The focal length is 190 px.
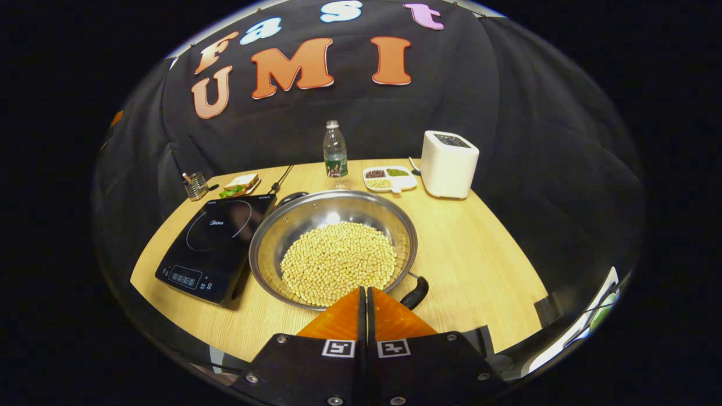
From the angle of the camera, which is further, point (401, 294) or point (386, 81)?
point (386, 81)

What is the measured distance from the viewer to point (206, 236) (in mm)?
301

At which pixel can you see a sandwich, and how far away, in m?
(239, 184), 0.549 m

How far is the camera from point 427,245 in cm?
33.1

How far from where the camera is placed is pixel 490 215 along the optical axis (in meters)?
0.392

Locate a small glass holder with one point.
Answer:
[195, 185]

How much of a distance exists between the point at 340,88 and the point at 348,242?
0.702m

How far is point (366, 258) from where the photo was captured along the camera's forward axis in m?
0.294

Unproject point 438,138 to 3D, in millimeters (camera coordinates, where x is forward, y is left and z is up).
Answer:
(470, -219, 211)

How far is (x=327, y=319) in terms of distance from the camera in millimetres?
89

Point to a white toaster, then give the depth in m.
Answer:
(448,163), 0.415 m

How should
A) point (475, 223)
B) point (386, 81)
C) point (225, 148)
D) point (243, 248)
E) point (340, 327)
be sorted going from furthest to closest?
point (225, 148) > point (386, 81) > point (475, 223) > point (243, 248) > point (340, 327)

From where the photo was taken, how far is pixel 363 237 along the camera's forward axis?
0.335 m

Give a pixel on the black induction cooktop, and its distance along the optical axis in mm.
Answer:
(214, 242), 285 mm

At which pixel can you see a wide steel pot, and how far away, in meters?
[305, 219], 0.354 meters

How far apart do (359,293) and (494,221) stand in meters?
0.407

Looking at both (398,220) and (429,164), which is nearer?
(398,220)

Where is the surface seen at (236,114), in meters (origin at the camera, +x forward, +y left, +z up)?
(0.648, 0.596, 0.490)

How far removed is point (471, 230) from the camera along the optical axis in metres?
0.353

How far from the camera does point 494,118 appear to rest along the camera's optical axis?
2.256ft

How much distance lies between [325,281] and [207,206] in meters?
0.447

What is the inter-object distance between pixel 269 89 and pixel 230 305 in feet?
2.872

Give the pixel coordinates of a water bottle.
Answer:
(335, 152)
